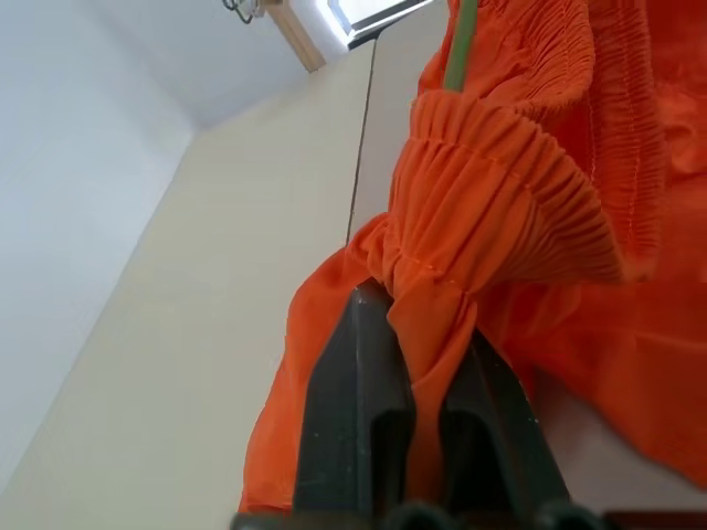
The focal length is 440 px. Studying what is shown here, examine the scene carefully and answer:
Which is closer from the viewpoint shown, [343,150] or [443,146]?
[443,146]

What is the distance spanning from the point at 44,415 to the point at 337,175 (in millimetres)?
423

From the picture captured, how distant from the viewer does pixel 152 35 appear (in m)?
0.803

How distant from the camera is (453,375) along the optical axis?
0.063 metres

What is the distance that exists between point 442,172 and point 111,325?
58.7cm

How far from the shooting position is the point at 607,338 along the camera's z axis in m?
0.198

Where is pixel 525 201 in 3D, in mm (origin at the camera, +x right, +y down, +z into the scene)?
(25, -10, 64)

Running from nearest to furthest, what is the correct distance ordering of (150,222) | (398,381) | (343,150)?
(398,381) → (343,150) → (150,222)

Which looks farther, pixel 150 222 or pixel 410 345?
pixel 150 222

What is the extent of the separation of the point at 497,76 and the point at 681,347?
0.147m

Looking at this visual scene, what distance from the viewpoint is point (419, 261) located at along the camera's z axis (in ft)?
0.217

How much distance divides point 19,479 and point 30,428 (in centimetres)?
5.0

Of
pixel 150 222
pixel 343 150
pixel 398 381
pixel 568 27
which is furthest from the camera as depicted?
pixel 150 222

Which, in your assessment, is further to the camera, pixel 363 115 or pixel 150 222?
pixel 150 222

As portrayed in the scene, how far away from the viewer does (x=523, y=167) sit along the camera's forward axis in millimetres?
64

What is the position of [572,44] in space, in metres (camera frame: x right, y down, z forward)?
(0.049, -0.049, 0.095)

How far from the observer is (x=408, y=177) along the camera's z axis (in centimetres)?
7.0

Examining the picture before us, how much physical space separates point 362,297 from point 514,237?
2.6 centimetres

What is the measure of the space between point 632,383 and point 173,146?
2.572ft

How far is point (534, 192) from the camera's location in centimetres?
6.5

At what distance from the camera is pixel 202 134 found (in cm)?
83.5

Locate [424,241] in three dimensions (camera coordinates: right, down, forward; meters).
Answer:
(0.011, -0.004, 0.066)

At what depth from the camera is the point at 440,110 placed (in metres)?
0.067
